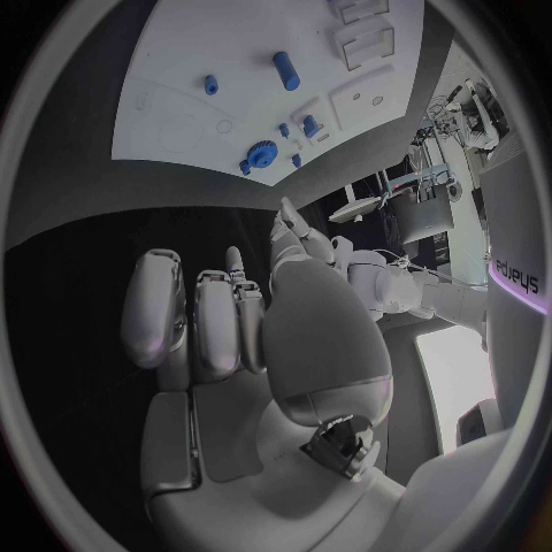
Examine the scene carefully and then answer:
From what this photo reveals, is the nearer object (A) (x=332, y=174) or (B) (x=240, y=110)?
(B) (x=240, y=110)

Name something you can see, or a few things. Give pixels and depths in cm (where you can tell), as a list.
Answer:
- gear (260, 153): 25.1 cm
- board (174, 109)

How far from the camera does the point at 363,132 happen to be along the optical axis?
0.889 feet

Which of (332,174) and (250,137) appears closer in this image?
(250,137)

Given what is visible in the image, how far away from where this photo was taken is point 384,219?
2028 mm

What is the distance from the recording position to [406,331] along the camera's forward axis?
5.827ft

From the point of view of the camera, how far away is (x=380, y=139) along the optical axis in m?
0.302

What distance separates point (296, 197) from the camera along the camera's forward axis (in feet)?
2.023

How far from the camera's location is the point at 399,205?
123.9 cm

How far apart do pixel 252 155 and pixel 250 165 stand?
0.025 metres

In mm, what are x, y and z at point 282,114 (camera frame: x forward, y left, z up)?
(188, -16, 199)

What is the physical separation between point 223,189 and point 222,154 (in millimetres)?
123

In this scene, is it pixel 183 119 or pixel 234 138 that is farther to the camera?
pixel 234 138

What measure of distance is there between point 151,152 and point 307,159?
1.093 ft

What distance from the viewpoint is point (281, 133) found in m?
0.216

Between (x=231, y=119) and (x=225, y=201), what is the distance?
0.843 ft

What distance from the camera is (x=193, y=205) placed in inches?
13.96

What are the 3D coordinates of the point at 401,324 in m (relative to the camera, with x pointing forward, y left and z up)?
(1.912, -2.072, -0.632)
